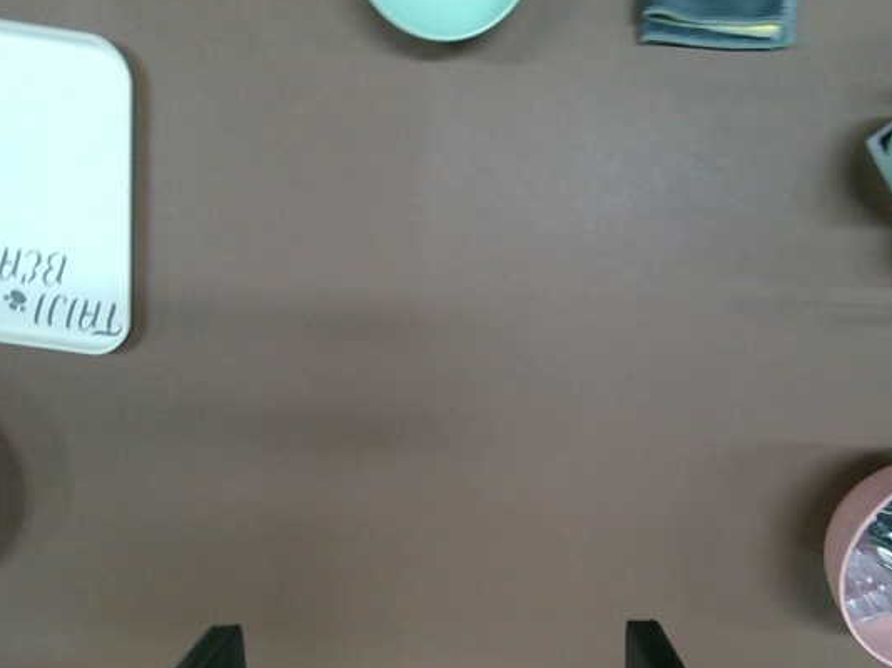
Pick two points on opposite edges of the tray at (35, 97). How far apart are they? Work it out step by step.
Physical size ≈ 26.9 cm
Opposite edges: (36, 25), (36, 346)
Size in pixels = 346 - 25 = 321 px
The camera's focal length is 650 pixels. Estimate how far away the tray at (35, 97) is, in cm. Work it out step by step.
Distance from the camera = focal length · physical size / size in pixels = 650 · 26.9 / 321 = 54.5 cm
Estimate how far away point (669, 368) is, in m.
0.590
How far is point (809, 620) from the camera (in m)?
0.651
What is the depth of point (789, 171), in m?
0.545
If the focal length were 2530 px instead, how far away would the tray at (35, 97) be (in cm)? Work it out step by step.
Distance from the camera = focal length · physical size / size in pixels = 2530 · 26.9 / 321 = 212.0 cm
